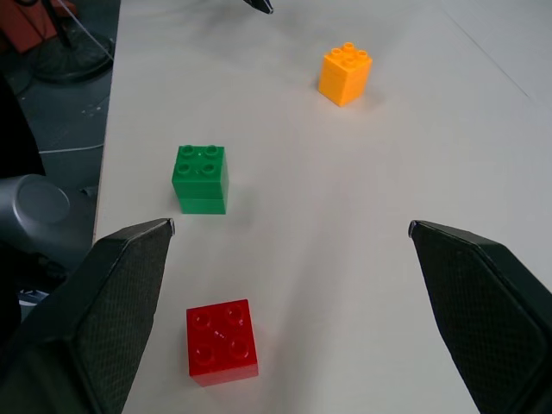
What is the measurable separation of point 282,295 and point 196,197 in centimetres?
8.2

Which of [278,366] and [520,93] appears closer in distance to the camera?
[278,366]

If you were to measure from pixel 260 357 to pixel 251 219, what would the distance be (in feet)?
0.300

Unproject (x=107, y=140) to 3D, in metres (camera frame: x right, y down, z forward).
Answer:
(-0.136, -0.055, 0.282)

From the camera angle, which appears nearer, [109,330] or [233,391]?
[109,330]

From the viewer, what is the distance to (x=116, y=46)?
14.53 inches

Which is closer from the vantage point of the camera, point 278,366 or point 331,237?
point 278,366

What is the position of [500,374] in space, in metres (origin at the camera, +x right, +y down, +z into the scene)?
(0.043, 0.031, 0.063)

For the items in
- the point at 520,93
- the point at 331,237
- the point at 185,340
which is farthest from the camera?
the point at 520,93

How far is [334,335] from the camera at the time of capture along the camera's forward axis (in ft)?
0.627

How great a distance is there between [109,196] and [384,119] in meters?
0.238

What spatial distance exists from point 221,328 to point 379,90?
27.2 centimetres

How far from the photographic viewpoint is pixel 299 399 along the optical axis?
0.172 metres

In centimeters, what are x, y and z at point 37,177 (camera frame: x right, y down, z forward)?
(-26.1, -3.3, 37.7)

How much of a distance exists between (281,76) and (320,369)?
26.7 cm

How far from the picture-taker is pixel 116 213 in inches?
9.38

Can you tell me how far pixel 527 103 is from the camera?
1.073 ft

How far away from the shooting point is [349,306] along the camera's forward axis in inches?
7.90

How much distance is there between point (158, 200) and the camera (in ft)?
0.807

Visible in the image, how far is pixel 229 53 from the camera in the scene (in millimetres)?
360

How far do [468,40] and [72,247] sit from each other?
51.8 cm

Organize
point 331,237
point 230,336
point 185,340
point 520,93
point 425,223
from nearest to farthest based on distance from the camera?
1. point 425,223
2. point 230,336
3. point 185,340
4. point 331,237
5. point 520,93

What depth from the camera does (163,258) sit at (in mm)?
94
